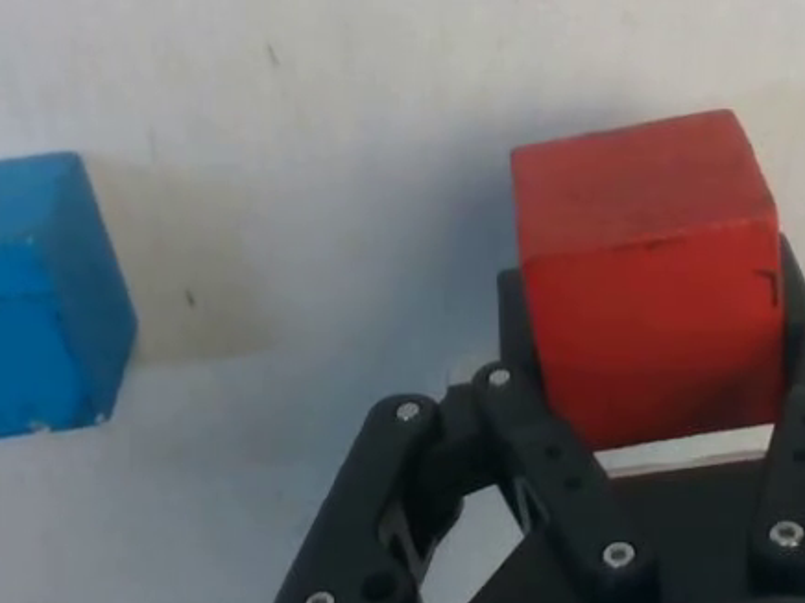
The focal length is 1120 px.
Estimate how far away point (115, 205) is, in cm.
28.6
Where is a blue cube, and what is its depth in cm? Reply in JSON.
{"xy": [4, 301], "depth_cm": 24.3}
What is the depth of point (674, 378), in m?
0.200
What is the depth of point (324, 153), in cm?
28.3
